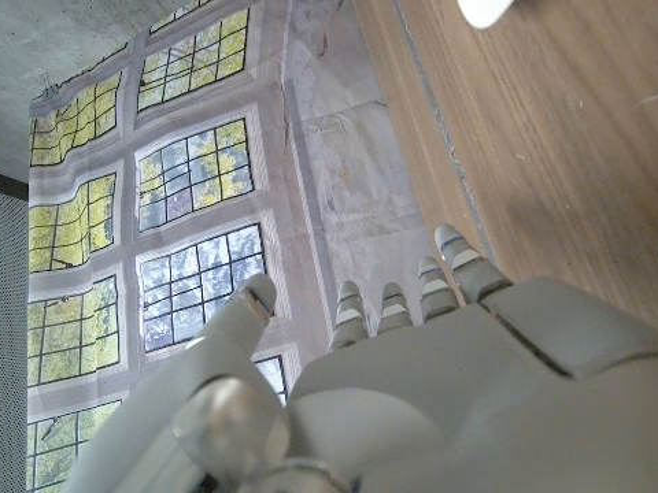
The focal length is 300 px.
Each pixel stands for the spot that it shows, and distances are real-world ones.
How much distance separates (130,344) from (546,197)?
0.709m

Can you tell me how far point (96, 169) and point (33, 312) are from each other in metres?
0.320

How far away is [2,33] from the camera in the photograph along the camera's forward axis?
2.998 feet

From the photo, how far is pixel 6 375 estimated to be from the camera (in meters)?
1.116

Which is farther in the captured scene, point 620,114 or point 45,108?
point 45,108

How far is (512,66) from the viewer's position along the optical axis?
15.9cm

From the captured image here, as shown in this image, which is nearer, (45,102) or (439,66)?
(439,66)

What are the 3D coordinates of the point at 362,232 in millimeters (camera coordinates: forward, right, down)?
(554, 63, -24)

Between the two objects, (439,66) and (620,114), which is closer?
(620,114)

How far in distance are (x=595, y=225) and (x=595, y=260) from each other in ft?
0.055

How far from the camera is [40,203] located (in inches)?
31.79

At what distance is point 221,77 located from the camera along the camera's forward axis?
71.6cm

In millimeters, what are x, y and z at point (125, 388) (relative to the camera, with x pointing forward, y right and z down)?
(602, -384, 249)

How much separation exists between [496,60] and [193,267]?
0.582 m

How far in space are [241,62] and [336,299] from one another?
54.1cm

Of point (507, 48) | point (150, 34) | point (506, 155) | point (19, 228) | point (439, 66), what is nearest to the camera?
point (507, 48)

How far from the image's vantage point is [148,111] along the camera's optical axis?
75.3 centimetres

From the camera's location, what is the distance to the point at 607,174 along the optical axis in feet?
0.373

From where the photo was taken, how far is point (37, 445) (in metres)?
0.622

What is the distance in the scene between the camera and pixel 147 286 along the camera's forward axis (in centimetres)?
63.3

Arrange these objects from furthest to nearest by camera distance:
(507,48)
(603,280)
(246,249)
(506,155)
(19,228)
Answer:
1. (19,228)
2. (246,249)
3. (506,155)
4. (507,48)
5. (603,280)

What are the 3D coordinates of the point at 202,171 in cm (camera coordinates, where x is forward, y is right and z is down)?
(65.9, -26.1, -14.2)

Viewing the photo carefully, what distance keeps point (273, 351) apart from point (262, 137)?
39.1 centimetres
